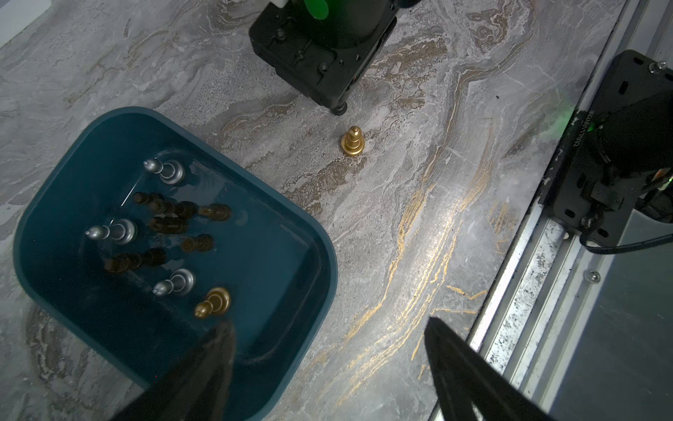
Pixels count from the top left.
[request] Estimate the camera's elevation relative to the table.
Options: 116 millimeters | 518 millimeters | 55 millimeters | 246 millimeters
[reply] 246 millimeters
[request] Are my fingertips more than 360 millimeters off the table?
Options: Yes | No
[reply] No
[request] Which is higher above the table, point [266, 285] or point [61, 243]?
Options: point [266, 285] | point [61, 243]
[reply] point [61, 243]
